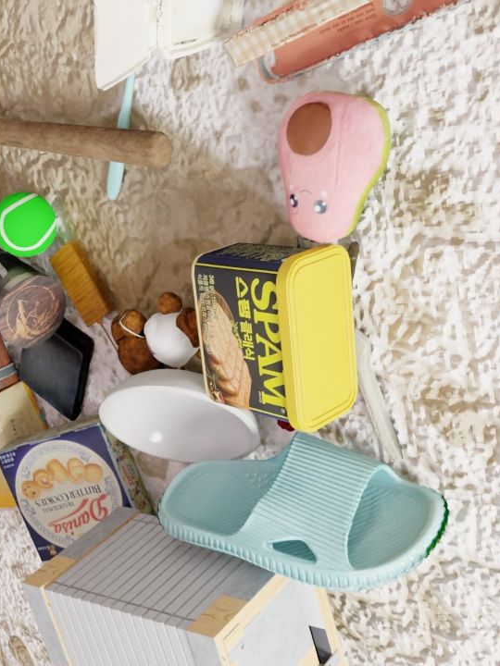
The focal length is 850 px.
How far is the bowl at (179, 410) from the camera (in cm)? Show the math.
Opposite edges: (98, 410), (261, 437)
Actual size parallel to the image plane ≈ 15.3 cm
Size in the image = √((261 − 98)² + (437 − 410)²) = 165 px
Distance from the camera = focal length × actual size ÷ size in the image = 850 × 15.3 ÷ 165 = 78.8 cm
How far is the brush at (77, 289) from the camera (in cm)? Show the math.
Opposite edges: (60, 247), (101, 327)
Actual size parallel to the image plane ≈ 9.2 cm
Size in the image = √((101 − 60)² + (327 − 247)²) = 90 px
Distance from the camera = focal length × actual size ÷ size in the image = 850 × 9.2 ÷ 90 = 86.9 cm
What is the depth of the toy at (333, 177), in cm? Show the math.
Opposite edges: (331, 91), (331, 244)
Actual size parallel to the image plane ≈ 10.9 cm
Size in the image = 244 − 91 = 153 px
Distance from the camera = focal length × actual size ÷ size in the image = 850 × 10.9 ÷ 153 = 60.6 cm
